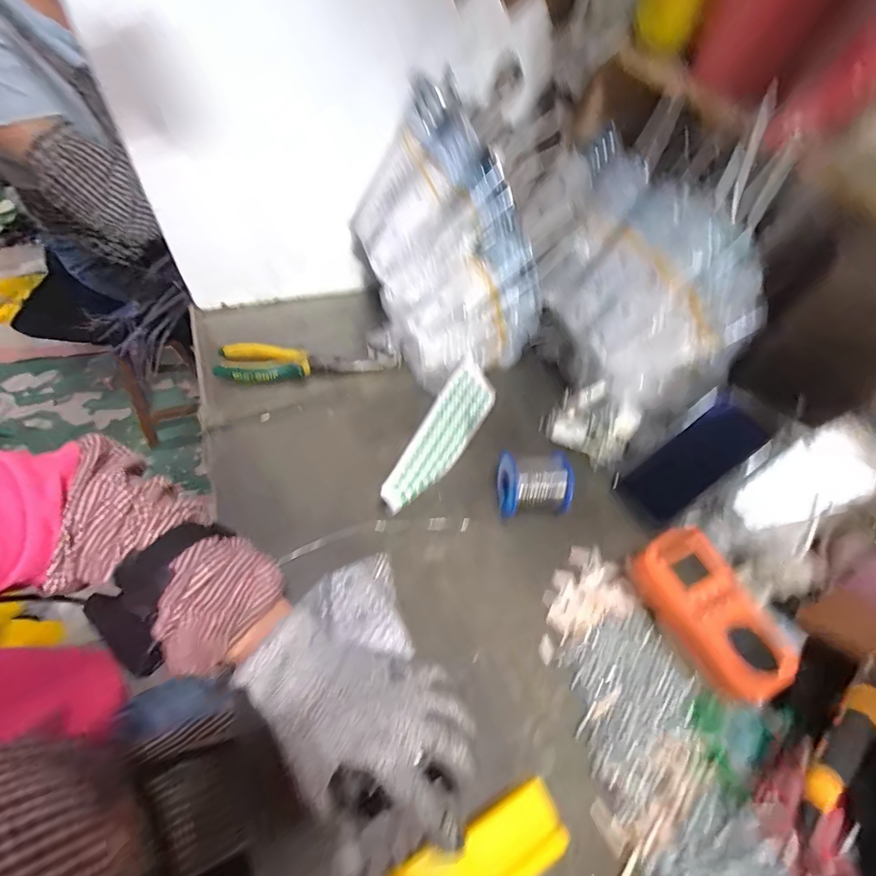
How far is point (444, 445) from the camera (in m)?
0.466
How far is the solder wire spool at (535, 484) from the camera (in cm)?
45.1
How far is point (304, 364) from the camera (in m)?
0.520
